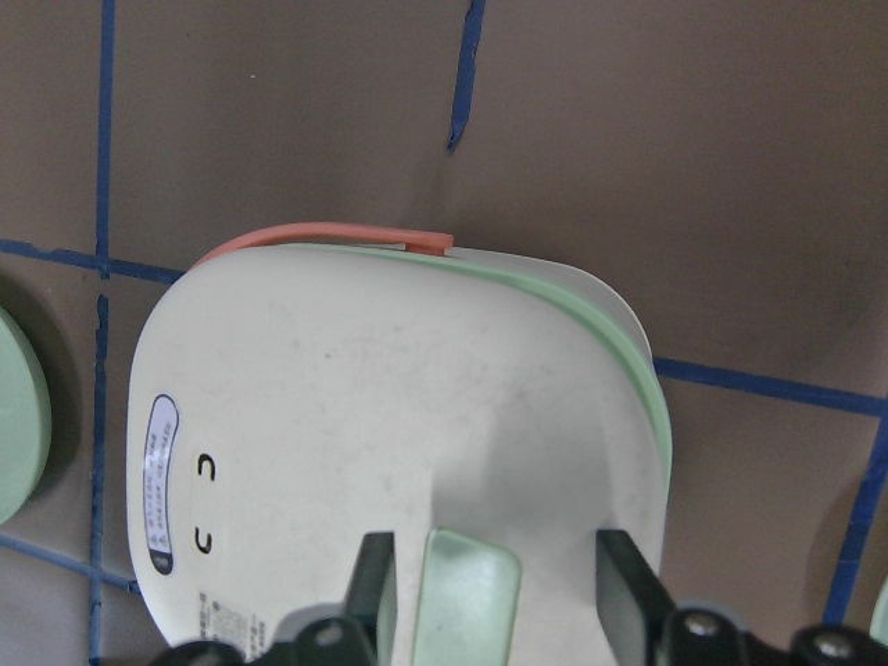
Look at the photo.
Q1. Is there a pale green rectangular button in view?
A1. yes

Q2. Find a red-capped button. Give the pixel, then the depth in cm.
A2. I can't spot any red-capped button.

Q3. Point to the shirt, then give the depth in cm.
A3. I can't spot any shirt.

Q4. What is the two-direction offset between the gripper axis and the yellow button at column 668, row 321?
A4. I can't answer that: there isn't a yellow button in the photo.

